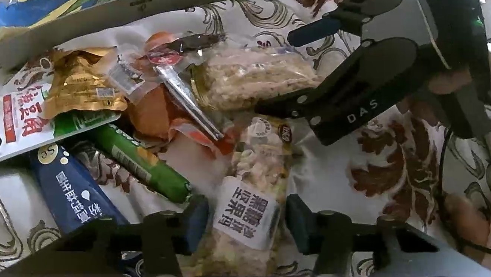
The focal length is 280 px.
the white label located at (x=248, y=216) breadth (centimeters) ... 3.2
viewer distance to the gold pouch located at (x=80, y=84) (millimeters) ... 178
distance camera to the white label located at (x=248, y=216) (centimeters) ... 12.8
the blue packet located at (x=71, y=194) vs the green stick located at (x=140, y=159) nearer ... blue packet
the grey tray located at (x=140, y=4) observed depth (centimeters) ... 24.0
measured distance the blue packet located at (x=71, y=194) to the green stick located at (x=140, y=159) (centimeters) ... 5.0
